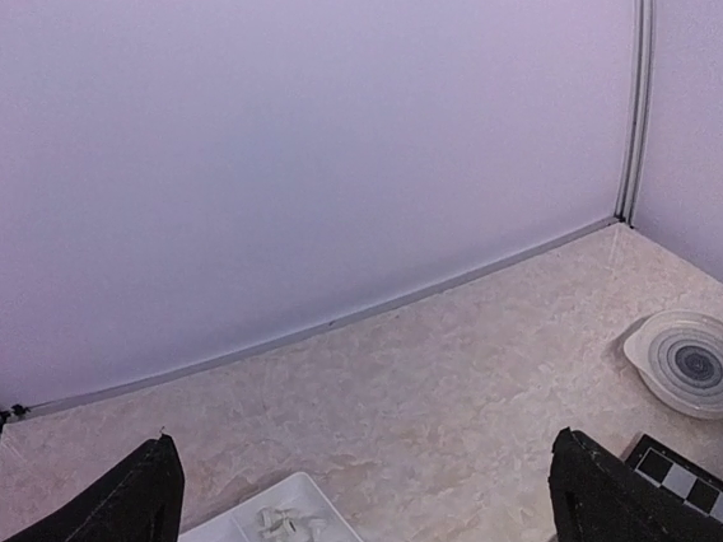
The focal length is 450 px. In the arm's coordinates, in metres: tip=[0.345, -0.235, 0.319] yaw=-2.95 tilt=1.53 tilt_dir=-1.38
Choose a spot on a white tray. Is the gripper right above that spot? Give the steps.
White tray: at (236, 528)
Going straight down, the gripper lands: below the picture
Error right in the picture ≈ -0.138 m
Error up in the picture ≈ 0.119 m
Picture right, in the arm's axes = (cos(yaw), sin(yaw)) = (cos(-2.95), sin(-2.95)) = (-0.982, -0.190)
Picture up, in the arm's axes = (-sin(yaw), cos(yaw)) = (0.190, -0.982)
Move = error right × picture right + error up × picture up = -0.138 × (-0.982, -0.190) + 0.119 × (0.190, -0.982) = (0.158, -0.091) m
New position = tip + move = (0.345, -0.235) + (0.158, -0.091) = (0.503, -0.326) m
Length of the move = √(0.158² + (-0.091)²) = 0.182 m
Lined up (within 0.02 m)? 0.182 ≥ 0.02, so no
